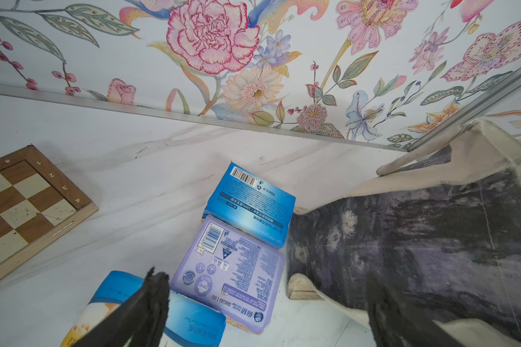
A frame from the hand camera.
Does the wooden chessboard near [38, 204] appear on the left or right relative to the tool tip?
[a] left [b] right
a
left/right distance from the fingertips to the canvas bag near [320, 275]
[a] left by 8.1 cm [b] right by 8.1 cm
b
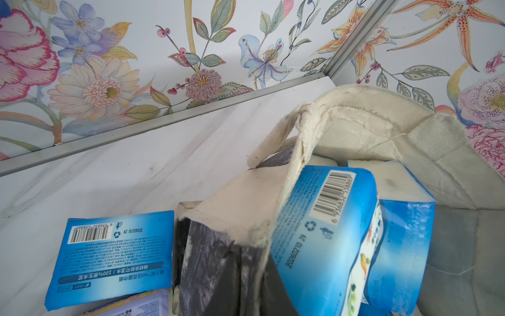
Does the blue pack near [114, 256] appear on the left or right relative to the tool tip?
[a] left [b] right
a
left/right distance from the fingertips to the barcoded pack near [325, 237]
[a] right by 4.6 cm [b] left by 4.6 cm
a
